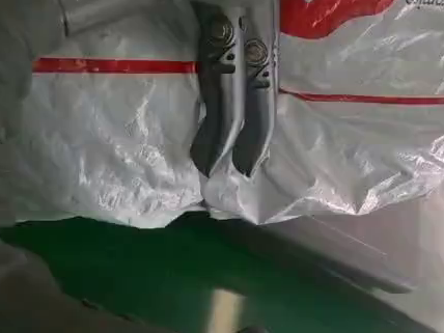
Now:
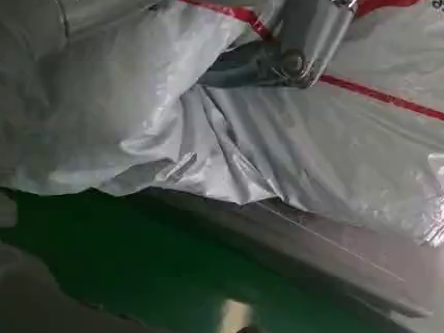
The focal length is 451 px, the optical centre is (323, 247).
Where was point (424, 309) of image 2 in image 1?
[409, 284]
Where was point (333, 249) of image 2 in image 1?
[308, 220]
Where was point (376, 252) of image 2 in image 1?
[354, 224]
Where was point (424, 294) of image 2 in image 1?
[408, 268]
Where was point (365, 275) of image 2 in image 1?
[344, 248]
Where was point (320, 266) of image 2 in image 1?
[294, 238]
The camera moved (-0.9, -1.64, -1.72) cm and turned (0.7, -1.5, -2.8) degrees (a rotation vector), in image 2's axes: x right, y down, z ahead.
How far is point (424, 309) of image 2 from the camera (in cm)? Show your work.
Same point in image 1: (409, 284)
Lens distortion: small
Without the rotation = (409, 284) rotated by (-0.7, 1.5, 2.8) degrees = (419, 294)
Disparity in y = 294 - 309 = -15 px
Pixels from centre = 294 - 247 = 47 px
Depth = (focal length * move down - pixels from centre * move ahead) / disparity = (451 * (-1.64) - 47 * (-1.72)) / (-15) = (-739.64 - (-80.84)) / (-15) = -658.8 / (-15) = 43.9 cm
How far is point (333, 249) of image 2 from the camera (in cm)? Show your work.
Same point in image 1: (308, 220)
Lens distortion: small
Without the rotation = (308, 220) rotated by (-0.7, 1.5, 2.8) degrees = (321, 225)
Disparity in y = 225 - 249 = -24 px
Pixels from centre = 225 - 247 = -22 px
Depth = (focal length * move down - pixels from centre * move ahead) / disparity = (451 * (-1.64) - (-22) * (-1.72)) / (-24) = (-739.64 - 37.84) / (-24) = -777.48 / (-24) = 32.4 cm
